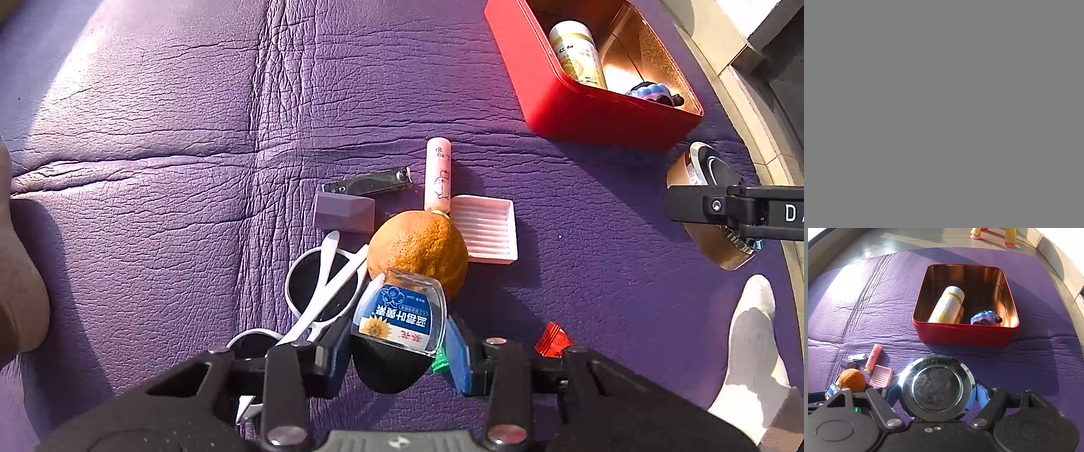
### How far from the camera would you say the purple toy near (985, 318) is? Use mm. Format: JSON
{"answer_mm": 231}

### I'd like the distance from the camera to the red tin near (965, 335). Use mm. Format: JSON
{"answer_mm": 244}

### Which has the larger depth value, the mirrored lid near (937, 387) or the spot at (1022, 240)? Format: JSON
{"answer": "spot at (1022, 240)"}

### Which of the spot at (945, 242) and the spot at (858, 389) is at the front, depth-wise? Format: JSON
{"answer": "spot at (858, 389)"}

